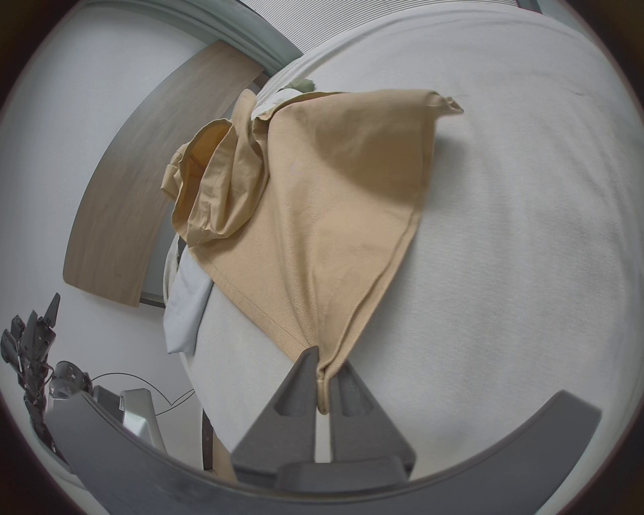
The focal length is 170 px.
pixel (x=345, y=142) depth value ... 0.101 metres.
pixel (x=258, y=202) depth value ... 0.175 metres.
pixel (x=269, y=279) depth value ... 0.139 metres.
